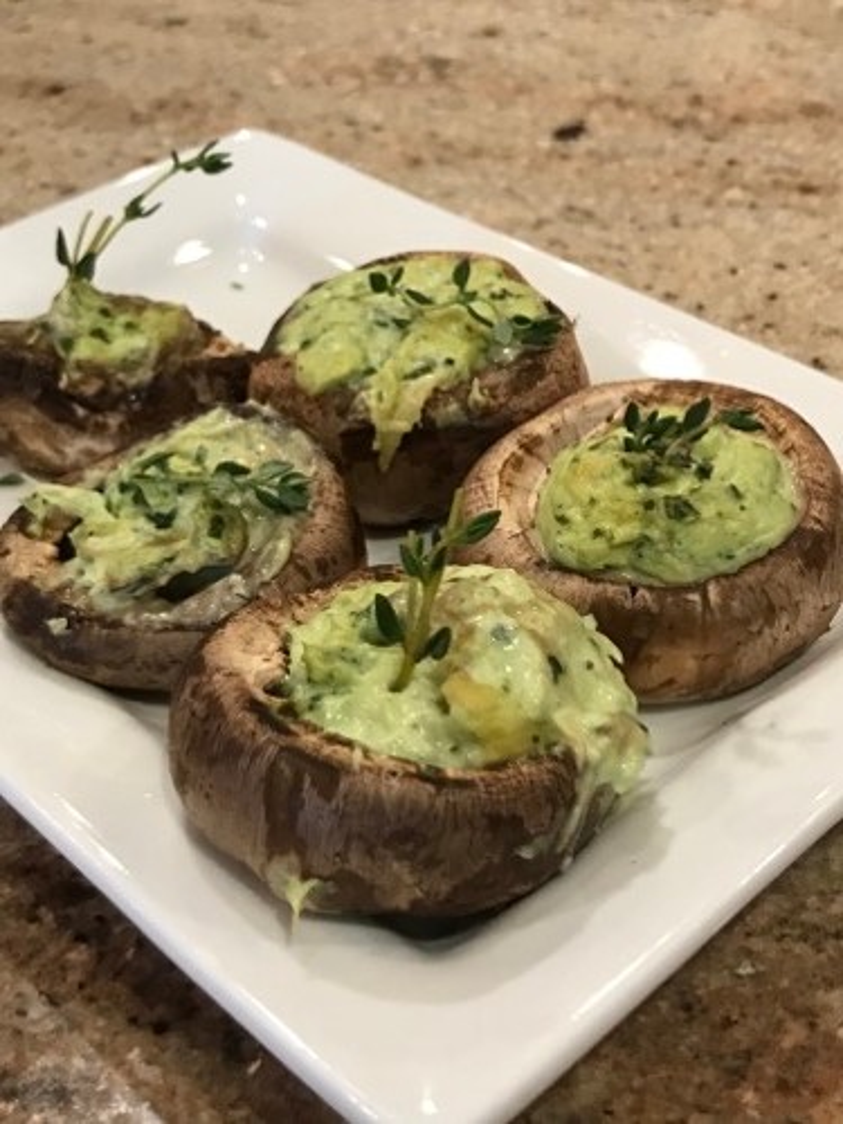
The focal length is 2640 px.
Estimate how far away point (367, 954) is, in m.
0.289
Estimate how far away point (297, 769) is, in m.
0.289
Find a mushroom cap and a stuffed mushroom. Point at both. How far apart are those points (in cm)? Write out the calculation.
Mushroom cap: pixel (358, 792), depth ≈ 28.6 cm
Stuffed mushroom: pixel (403, 747), depth ≈ 29.0 cm
Offset across the image ≈ 0.7 cm
Depth offset = 29.0 - 28.6 = 0.4 cm
Distance = sqrt(offset across the image^2 + depth offset^2) = sqrt(0.7^2 + 0.4^2) = 0.8 cm
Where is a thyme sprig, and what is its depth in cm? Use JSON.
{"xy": [425, 590], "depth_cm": 29.2}
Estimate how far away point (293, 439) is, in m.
0.356
